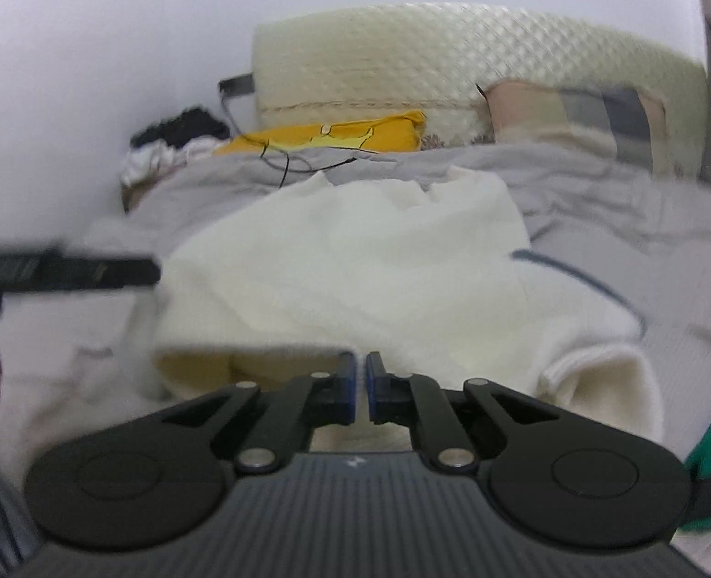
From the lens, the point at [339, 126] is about 96.6 cm away.
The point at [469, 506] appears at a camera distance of 4.4 cm.
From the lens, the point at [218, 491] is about 4.6 cm away.
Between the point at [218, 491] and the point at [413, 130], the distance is 101.1 cm.
